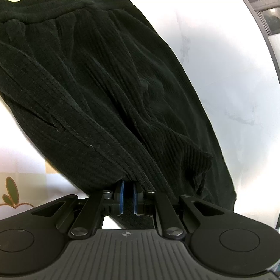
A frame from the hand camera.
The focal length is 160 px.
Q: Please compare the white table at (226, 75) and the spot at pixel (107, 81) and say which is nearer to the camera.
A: spot at pixel (107, 81)
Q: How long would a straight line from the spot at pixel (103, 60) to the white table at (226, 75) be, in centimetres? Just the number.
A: 35.5
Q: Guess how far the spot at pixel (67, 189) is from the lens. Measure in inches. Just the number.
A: 5.2
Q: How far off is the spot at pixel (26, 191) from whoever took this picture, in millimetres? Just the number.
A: 109
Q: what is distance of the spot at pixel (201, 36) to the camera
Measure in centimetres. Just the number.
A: 33.8
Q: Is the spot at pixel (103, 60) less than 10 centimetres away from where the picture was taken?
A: No
